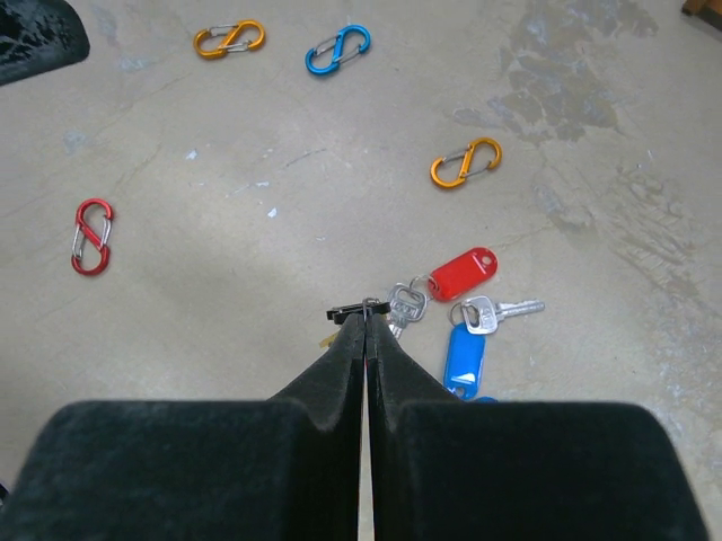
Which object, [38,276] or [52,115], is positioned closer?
[38,276]

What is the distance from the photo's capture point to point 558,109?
1.020 feet

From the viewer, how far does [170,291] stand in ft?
0.93

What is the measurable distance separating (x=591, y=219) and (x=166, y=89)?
0.31 metres

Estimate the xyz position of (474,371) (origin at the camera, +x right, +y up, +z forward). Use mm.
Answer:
(64, -58, 269)

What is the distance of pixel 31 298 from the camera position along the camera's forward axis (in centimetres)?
28.3

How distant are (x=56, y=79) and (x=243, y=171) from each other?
0.16 meters

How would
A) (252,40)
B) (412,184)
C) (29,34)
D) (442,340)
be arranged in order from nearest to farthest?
1. (29,34)
2. (442,340)
3. (412,184)
4. (252,40)

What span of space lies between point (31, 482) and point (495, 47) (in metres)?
0.36

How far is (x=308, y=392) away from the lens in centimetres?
8.2

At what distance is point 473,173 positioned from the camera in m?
0.30

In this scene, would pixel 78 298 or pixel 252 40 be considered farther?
pixel 252 40

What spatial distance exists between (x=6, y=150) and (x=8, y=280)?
93 millimetres

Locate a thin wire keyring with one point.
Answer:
[419, 282]

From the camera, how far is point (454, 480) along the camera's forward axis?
0.03m

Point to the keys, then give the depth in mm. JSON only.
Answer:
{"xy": [457, 311], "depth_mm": 282}

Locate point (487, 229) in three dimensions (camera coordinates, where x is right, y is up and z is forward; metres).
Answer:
(0.079, 0.031, 0.293)

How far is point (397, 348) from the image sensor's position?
10.9cm

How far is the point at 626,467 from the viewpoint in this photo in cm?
3.1
